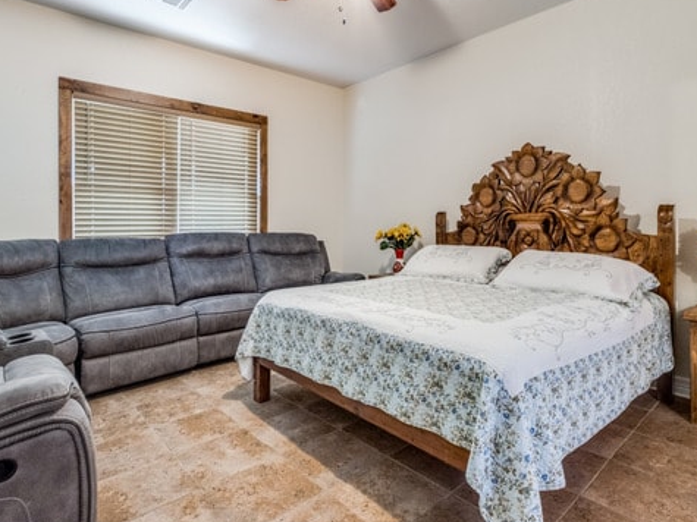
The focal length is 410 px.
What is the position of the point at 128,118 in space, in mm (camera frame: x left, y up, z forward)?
(2016, 1330, 3827)

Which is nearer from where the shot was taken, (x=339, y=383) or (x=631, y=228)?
(x=339, y=383)

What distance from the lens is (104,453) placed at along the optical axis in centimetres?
222

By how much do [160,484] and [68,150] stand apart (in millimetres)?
2885

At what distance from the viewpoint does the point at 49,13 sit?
3.32 metres

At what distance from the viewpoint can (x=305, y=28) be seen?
11.7 ft

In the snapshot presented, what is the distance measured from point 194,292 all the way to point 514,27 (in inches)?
145

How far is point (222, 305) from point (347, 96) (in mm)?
3201

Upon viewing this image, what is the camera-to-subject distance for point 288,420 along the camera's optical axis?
255cm

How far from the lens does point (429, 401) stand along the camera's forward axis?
1.58 m

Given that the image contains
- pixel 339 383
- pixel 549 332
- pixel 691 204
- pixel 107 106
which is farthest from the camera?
pixel 107 106

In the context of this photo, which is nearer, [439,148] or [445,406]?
[445,406]

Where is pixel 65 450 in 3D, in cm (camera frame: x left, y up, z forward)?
(93, -62, 146)

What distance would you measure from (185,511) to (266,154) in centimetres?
366

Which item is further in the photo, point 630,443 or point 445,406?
point 630,443

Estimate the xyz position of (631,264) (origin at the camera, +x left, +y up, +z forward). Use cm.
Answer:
(-180, -2, 254)

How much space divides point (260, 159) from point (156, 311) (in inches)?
83.5

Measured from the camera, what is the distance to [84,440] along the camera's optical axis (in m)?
1.50

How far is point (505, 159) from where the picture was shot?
3.53m

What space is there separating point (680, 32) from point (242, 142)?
3.93 metres

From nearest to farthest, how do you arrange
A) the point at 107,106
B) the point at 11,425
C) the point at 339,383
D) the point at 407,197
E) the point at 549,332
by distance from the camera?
the point at 11,425, the point at 549,332, the point at 339,383, the point at 107,106, the point at 407,197

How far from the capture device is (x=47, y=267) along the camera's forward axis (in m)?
3.24

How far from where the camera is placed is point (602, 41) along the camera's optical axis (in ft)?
9.58
